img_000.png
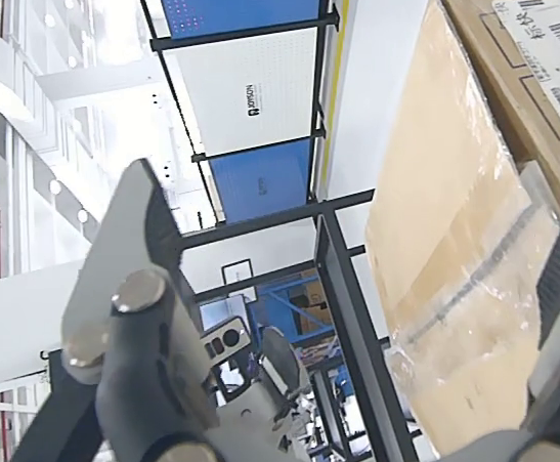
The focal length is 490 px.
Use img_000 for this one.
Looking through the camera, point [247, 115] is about 3.5 metres away.
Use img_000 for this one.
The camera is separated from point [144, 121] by 6.0 metres.
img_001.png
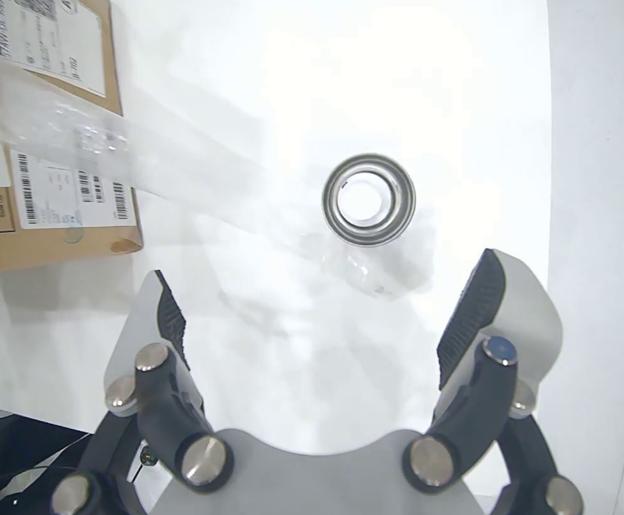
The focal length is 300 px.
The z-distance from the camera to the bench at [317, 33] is 0.2 metres.
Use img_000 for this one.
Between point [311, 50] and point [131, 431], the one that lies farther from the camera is point [311, 50].
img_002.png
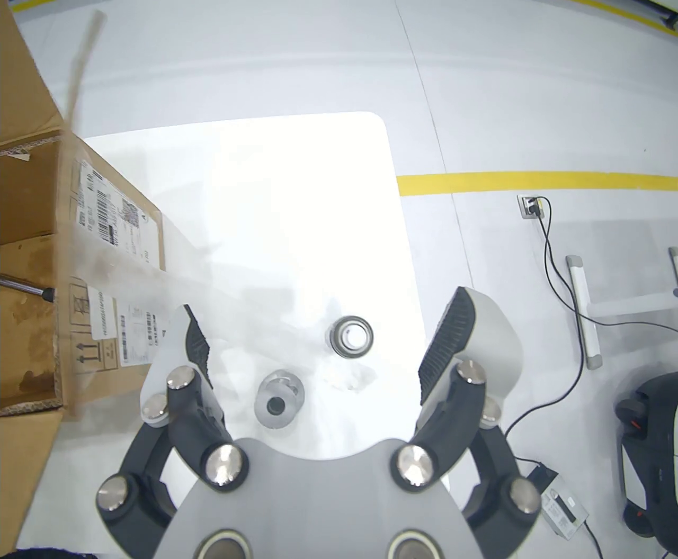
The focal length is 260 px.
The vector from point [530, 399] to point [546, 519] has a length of 0.4 metres.
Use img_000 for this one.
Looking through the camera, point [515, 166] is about 0.2 metres away.
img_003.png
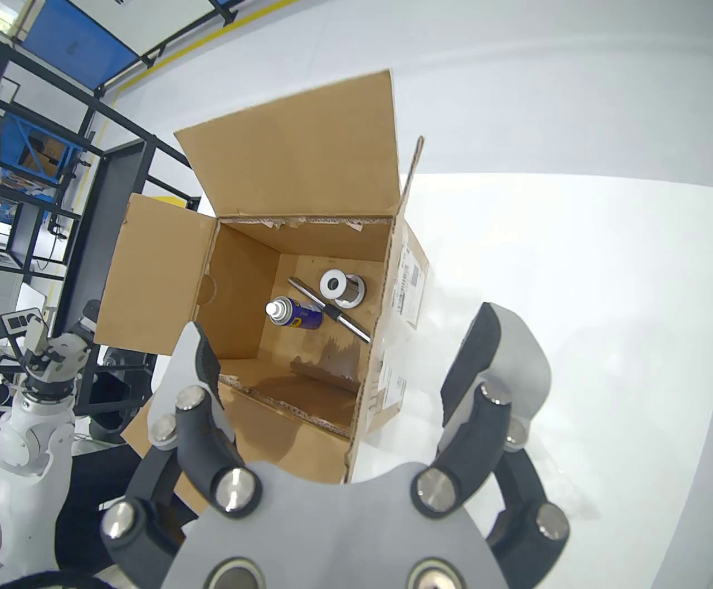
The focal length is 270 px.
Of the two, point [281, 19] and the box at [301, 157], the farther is point [281, 19].
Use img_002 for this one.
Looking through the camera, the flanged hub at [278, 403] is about 0.3 metres away.
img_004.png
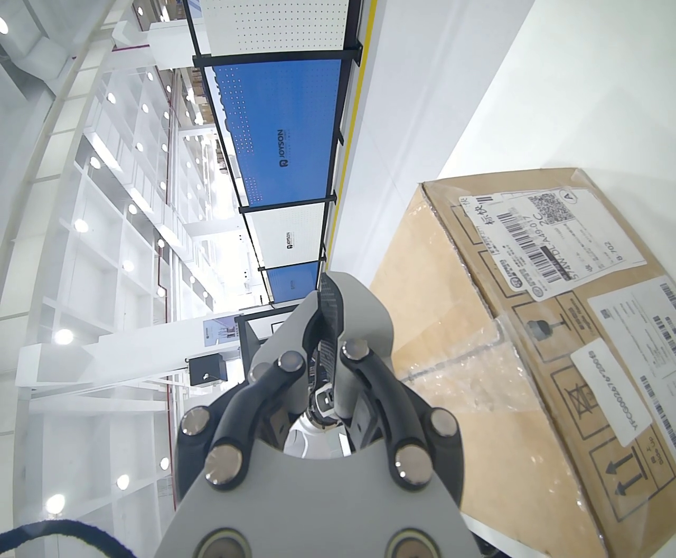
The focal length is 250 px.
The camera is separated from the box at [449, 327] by 0.2 metres.
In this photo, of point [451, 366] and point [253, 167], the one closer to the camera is point [451, 366].
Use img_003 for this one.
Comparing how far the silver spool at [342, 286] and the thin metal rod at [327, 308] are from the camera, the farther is the thin metal rod.
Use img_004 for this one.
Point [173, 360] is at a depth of 3.5 metres.
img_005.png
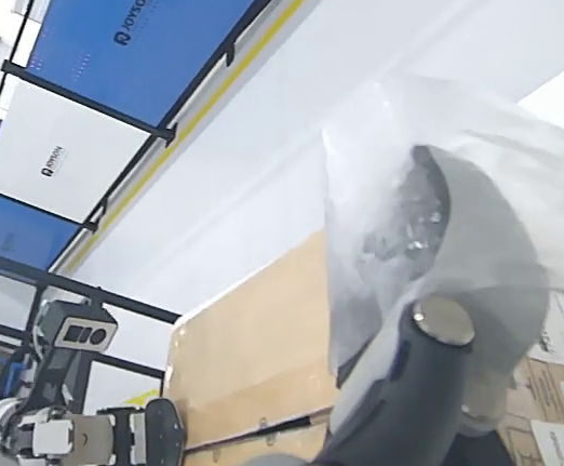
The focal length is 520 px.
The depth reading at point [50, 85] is 2.7 metres.
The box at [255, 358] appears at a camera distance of 0.4 metres.
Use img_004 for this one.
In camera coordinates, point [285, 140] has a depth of 2.2 metres.
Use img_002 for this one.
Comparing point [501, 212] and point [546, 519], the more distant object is point [501, 212].
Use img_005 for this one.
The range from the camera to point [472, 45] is 1.5 metres.
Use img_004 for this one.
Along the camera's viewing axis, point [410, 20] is 1.2 metres out.
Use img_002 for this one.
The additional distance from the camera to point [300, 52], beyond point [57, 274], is 1.0 metres.
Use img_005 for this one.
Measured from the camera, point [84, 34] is 2.5 metres away.
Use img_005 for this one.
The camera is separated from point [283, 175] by 2.0 metres.
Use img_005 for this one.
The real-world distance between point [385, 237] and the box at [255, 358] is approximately 0.3 metres.
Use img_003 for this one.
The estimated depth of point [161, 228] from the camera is 0.4 metres.
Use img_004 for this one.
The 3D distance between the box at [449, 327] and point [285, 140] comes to 2.4 metres.
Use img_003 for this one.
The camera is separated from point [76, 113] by 2.9 metres.
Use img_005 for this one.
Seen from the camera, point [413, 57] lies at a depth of 1.6 metres.
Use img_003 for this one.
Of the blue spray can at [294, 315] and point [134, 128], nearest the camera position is the blue spray can at [294, 315].
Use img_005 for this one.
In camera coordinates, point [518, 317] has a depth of 0.1 metres.
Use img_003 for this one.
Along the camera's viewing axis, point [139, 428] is 0.3 metres out.
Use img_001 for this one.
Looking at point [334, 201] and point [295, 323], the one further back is point [295, 323].
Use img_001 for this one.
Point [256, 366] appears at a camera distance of 0.3 metres.
